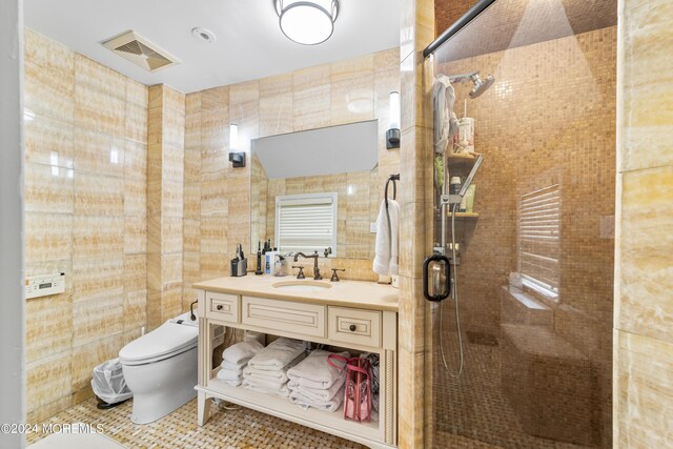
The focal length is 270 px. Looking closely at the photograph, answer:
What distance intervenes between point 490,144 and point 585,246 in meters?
0.64

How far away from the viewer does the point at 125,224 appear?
2.16 meters

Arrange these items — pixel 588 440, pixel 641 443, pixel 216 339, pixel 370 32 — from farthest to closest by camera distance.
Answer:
pixel 216 339 → pixel 370 32 → pixel 588 440 → pixel 641 443

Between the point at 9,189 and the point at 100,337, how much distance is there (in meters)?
2.47

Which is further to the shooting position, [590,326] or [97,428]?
[97,428]

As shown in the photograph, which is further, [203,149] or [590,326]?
[203,149]

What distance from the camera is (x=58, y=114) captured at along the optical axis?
70.2 inches

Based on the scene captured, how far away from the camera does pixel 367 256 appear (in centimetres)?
185

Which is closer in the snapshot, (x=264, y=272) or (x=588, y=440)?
(x=588, y=440)

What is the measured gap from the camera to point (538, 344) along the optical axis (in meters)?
1.42

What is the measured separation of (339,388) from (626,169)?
151cm

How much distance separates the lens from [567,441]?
4.16 ft

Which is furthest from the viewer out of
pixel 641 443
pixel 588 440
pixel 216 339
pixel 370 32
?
pixel 216 339

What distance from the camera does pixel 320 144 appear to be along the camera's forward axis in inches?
78.7

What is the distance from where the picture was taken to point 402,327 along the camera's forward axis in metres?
1.23

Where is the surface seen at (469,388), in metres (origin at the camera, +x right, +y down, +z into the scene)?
(0.67, 0.82, 1.38)

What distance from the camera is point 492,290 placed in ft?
4.77

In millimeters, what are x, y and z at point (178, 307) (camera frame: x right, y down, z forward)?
(-1380, 724, 2385)

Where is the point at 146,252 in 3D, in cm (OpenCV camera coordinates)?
(-160, 24, 230)

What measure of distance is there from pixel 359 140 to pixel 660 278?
1.60 m

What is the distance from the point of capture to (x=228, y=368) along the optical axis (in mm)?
1713

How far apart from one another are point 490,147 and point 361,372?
4.46 feet

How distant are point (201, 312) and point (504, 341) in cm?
177
